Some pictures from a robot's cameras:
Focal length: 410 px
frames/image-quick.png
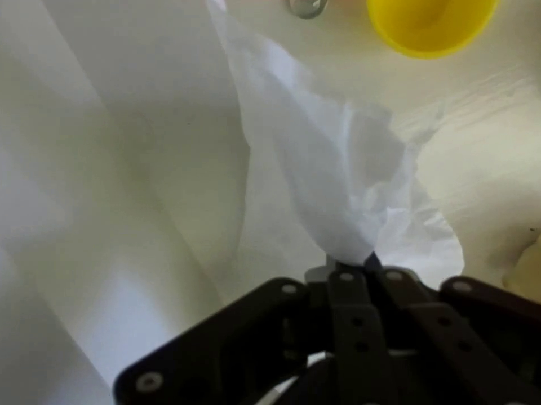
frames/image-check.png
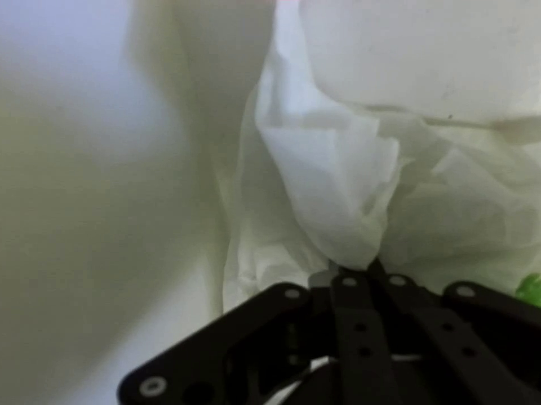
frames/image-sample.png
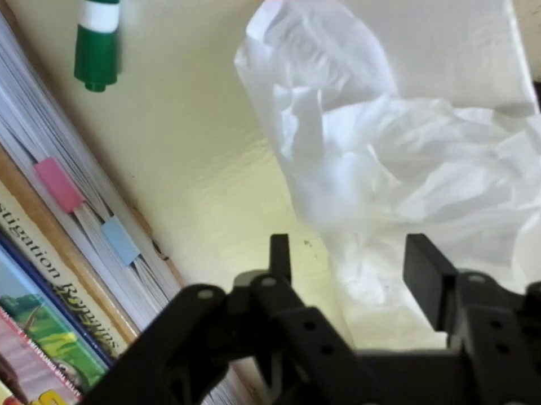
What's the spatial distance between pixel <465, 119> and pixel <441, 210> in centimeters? Roughly 3.7 centimetres in a straight line.
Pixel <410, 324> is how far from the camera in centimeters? It's 21.3 centimetres away.
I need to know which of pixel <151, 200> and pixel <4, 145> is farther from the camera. That's pixel <151, 200>.
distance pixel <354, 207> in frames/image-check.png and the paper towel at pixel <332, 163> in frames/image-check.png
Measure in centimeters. roughly 1.7 centimetres
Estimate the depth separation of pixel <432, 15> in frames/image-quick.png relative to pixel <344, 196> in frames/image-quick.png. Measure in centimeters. 7.8 centimetres, approximately.
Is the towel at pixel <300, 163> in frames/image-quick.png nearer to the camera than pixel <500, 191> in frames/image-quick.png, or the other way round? The closer one is the towel at pixel <300, 163> in frames/image-quick.png.
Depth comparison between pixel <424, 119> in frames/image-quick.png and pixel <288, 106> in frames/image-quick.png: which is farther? Pixel <424, 119> in frames/image-quick.png is the farther one.
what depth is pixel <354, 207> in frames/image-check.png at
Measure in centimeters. It's roughly 14.1 centimetres from the lens.
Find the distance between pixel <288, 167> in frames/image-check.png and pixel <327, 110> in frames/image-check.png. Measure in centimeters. Looks like 2.4 centimetres.
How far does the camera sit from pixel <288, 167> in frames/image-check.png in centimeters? Looks like 14.4 centimetres.
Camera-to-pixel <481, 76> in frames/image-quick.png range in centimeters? Approximately 22.9 centimetres.
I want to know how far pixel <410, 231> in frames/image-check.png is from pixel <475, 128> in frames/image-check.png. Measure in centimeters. The distance is about 4.2 centimetres.
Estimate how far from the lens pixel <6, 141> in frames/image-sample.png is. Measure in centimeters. 18.1 centimetres or so.
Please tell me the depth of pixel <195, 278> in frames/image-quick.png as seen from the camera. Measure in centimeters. Approximately 27.5 centimetres.
